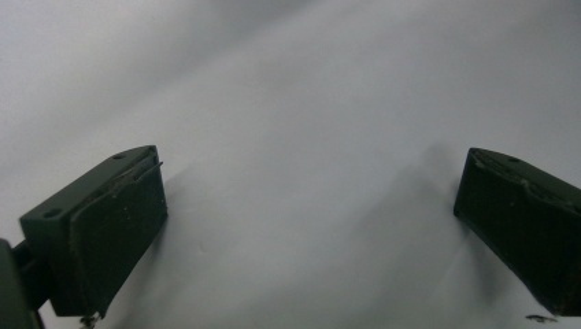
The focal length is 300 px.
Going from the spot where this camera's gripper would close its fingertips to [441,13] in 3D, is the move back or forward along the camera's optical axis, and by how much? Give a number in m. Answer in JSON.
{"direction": "forward", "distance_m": 0.020}

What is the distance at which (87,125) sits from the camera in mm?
92

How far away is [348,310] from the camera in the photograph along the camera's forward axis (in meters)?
0.086

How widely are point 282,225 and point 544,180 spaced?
6.6 centimetres

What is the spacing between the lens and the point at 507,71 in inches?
4.77

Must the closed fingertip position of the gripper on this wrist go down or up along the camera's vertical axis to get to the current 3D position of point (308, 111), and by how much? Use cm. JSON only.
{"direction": "up", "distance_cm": 2.7}

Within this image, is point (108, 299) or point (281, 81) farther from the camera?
point (281, 81)

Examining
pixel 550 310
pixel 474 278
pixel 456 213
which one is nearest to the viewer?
pixel 550 310

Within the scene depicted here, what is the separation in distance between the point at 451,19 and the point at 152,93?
0.129 metres

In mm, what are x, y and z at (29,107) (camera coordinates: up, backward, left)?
(18, -94, 84)

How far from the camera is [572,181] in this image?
86 mm

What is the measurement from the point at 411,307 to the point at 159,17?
0.441 feet

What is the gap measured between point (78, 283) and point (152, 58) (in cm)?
7.8

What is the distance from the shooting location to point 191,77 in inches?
3.92

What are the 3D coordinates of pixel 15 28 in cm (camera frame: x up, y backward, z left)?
(5.0, -10.9, 10.1)

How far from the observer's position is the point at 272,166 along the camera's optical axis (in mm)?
103

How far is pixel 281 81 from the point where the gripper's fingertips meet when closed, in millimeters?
42

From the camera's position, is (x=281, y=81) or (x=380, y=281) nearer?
(x=380, y=281)

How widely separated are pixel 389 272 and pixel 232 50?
0.304 ft

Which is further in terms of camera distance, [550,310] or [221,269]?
[221,269]

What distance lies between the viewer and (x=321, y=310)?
8.6 cm

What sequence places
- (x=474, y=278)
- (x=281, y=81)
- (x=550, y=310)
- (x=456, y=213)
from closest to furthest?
(x=550, y=310) < (x=474, y=278) < (x=456, y=213) < (x=281, y=81)

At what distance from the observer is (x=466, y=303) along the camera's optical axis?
79 mm

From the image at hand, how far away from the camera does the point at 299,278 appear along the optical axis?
0.090 meters

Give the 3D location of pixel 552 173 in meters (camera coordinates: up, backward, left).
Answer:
(-0.003, -0.087, -0.078)

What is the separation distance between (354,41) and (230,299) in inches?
4.29

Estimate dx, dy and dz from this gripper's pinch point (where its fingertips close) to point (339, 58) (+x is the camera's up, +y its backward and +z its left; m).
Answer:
(0.051, -0.009, -0.010)
